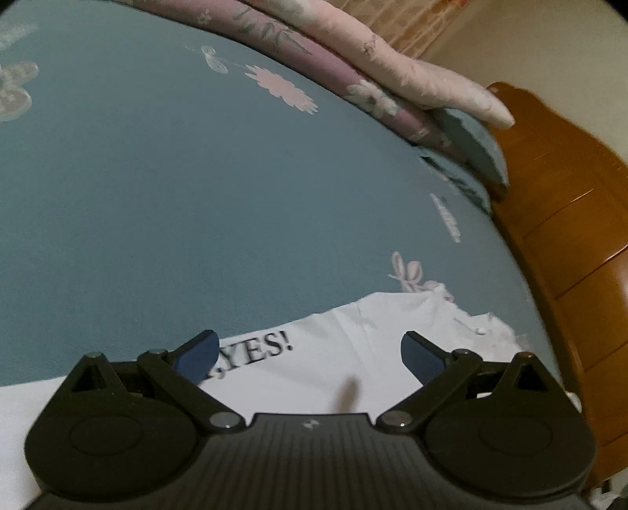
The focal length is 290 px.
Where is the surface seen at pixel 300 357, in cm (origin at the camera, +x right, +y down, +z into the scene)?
(-0.6, 5.6, 16.9)

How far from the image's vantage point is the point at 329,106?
0.530 m

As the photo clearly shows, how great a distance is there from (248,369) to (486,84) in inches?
79.35

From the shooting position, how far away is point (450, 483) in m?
0.038

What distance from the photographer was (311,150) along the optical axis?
344mm

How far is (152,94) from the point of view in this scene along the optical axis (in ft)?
0.749

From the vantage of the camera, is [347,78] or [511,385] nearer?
[511,385]

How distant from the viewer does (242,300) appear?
0.557 feet

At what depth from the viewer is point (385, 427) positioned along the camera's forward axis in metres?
0.058

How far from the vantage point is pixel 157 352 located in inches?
3.60

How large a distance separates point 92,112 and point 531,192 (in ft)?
3.997

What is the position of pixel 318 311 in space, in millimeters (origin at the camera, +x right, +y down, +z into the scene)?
(5, 32, 199)

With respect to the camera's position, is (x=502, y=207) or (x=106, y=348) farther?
(x=502, y=207)

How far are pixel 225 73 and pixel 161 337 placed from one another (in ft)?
1.285

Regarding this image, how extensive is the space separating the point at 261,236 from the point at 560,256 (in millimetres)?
978

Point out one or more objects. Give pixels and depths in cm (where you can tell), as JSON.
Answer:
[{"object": "shirt", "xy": [353, 345], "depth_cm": 19.6}, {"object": "wooden headboard", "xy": [568, 235]}]

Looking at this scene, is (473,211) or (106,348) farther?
(473,211)

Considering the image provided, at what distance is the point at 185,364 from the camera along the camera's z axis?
0.330 feet
